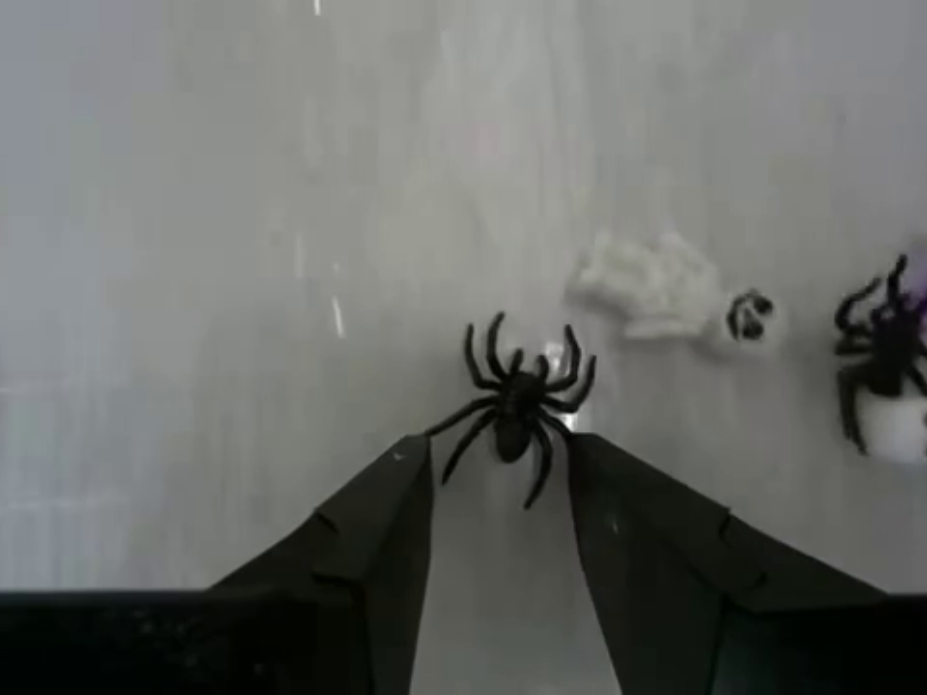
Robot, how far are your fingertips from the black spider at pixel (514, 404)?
0.4 in
